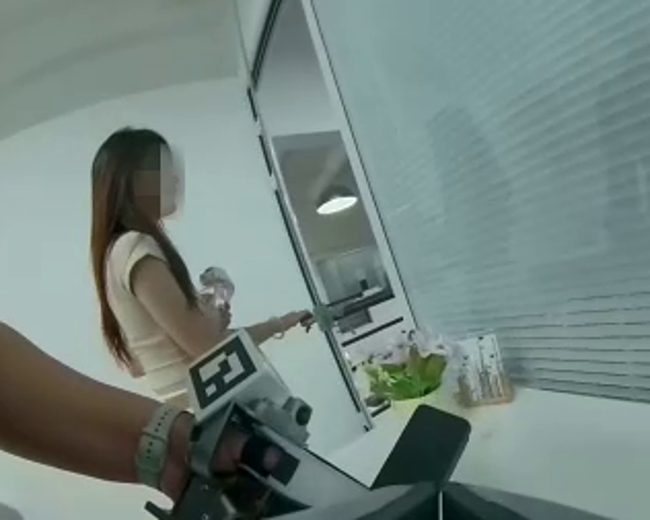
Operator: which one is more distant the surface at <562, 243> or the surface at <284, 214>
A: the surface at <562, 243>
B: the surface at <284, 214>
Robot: B
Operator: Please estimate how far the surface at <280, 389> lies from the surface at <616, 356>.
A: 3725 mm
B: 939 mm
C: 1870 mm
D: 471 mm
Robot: D
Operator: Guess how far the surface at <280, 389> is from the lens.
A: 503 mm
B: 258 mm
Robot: B
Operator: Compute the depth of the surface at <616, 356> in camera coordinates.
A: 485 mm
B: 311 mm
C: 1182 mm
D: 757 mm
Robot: B
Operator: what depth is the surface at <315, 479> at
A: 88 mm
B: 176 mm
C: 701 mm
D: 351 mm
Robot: B
